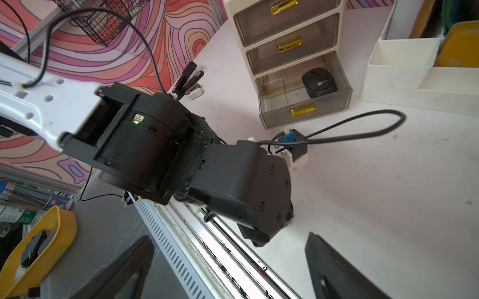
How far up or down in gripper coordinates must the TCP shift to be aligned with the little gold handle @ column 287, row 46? Up: 11.4 centimetres
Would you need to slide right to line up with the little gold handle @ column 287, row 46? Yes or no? Yes
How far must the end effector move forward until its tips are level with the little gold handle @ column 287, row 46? Around 38.0 centimetres
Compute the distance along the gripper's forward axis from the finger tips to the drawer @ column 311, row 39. Around 37.9 centimetres
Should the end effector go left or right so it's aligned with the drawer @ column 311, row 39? Right
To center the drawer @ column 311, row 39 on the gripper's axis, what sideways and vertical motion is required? Right: 17.6 centimetres / up: 12.5 centimetres
